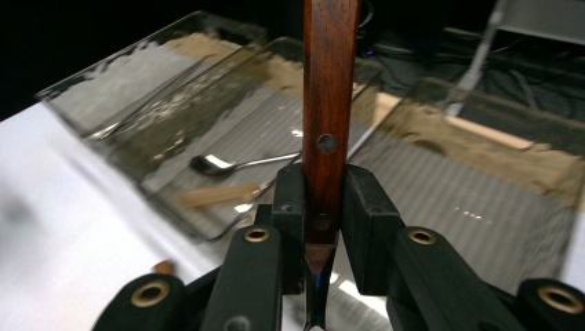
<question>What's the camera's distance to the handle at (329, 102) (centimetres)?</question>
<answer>8.1 centimetres.</answer>
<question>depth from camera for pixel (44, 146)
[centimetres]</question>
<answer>41.6 centimetres.</answer>
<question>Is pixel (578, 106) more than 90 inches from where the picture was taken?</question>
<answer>No.</answer>
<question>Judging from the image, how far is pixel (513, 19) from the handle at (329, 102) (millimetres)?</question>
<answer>1589 millimetres.</answer>
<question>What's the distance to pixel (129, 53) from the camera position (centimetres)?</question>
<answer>42.6 centimetres.</answer>
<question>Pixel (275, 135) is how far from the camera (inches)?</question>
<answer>15.0 inches.</answer>
